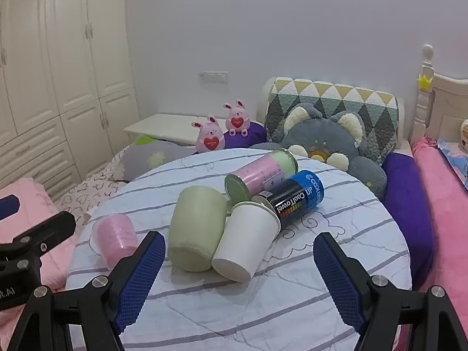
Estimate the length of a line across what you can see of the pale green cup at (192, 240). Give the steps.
Physical span: about 12.2 cm
Edge pixels: (184, 271), (208, 186)
Span in pixels = sqrt((208 - 184)^2 + (271 - 186)^2) = 88 px
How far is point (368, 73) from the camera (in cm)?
95.6
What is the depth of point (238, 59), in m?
1.30
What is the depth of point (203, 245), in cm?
26.3
